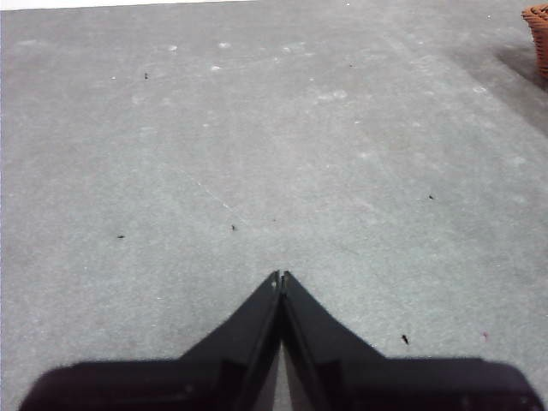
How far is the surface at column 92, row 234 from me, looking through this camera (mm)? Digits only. 258
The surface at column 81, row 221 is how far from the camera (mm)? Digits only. 267
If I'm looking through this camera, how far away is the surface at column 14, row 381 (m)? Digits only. 0.186
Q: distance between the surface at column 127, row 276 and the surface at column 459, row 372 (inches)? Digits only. 8.4
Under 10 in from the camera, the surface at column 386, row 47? Nope.
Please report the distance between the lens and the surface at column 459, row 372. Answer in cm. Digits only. 5.5
